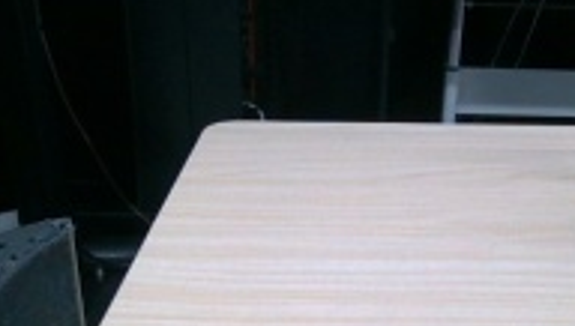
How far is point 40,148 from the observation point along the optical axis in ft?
4.687

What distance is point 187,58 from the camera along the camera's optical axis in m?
1.565

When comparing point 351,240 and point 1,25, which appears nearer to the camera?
point 351,240

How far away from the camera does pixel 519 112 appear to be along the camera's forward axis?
2.046 metres

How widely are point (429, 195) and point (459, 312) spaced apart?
0.119m

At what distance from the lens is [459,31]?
1865 millimetres

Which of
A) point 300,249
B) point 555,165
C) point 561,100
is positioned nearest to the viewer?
point 300,249

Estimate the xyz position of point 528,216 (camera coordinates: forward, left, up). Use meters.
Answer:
(0.347, -0.133, -0.030)

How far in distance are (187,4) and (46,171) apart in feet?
1.592

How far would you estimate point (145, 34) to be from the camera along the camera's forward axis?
1.541 meters

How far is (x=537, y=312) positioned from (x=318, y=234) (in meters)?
0.115

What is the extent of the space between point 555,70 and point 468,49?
0.285 m

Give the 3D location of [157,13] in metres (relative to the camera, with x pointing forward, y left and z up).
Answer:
(1.524, 0.291, 0.338)

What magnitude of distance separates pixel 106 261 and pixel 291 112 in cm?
62.0

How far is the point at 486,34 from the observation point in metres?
1.965

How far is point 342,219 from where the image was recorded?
347 mm

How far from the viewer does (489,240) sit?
323 millimetres

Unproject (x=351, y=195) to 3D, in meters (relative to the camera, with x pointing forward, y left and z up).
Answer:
(0.375, -0.038, -0.019)

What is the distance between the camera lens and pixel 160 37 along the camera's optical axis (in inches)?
60.81

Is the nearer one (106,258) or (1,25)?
(1,25)

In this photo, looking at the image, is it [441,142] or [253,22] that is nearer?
[441,142]

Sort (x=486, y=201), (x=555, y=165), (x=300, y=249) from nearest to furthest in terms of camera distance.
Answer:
(x=300, y=249)
(x=486, y=201)
(x=555, y=165)

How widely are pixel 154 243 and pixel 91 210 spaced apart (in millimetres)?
1361
